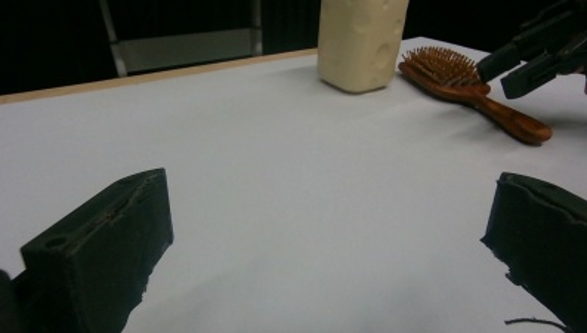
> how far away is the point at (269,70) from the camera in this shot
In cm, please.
It's 48.2 centimeters away.
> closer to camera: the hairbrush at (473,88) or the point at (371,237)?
It looks like the point at (371,237) is nearer.
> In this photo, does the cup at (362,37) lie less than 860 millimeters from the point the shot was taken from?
yes
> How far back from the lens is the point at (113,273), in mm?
66 millimeters.
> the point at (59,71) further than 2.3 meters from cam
no
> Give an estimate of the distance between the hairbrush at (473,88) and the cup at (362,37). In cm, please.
They're about 15.2 centimeters apart.
